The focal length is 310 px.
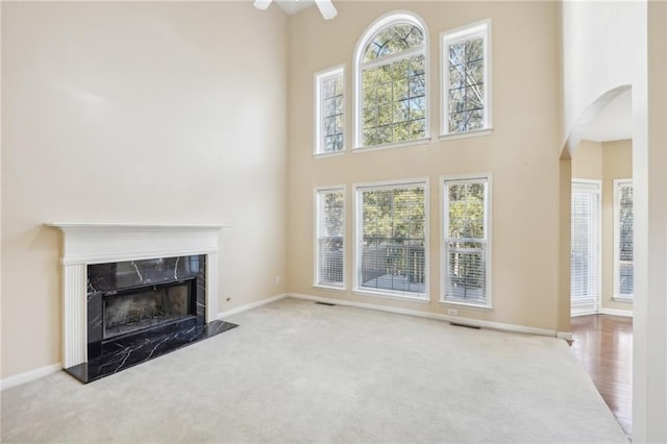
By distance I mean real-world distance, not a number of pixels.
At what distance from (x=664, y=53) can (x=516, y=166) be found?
9.89ft

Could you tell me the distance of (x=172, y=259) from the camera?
4055mm

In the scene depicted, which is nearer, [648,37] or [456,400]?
[648,37]

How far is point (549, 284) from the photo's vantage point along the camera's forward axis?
13.0ft

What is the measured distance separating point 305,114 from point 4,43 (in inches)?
156

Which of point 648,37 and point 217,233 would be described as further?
point 217,233

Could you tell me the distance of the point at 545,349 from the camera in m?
3.49

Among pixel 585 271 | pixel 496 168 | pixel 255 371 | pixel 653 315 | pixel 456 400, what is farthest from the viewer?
pixel 585 271

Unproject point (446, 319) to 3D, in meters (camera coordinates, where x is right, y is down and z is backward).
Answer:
(1.64, 1.41, -4.54)

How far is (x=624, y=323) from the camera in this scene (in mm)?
4609

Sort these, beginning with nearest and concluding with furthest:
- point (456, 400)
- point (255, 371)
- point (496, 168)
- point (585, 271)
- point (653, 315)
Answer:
point (653, 315), point (456, 400), point (255, 371), point (496, 168), point (585, 271)

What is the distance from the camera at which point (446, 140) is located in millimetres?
4598

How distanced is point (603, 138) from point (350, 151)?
4.00 m

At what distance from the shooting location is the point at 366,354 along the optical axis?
11.0 ft

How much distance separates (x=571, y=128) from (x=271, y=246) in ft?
14.9

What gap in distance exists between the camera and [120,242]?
348 cm

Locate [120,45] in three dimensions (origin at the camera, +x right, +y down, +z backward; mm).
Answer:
(-2398, -1987, -3521)

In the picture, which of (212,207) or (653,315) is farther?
(212,207)

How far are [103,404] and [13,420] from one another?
1.79 feet

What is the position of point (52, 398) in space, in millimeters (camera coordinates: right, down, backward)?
(-2268, 1426, -2527)

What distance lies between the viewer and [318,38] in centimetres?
577

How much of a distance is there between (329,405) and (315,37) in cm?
592

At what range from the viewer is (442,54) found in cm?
465
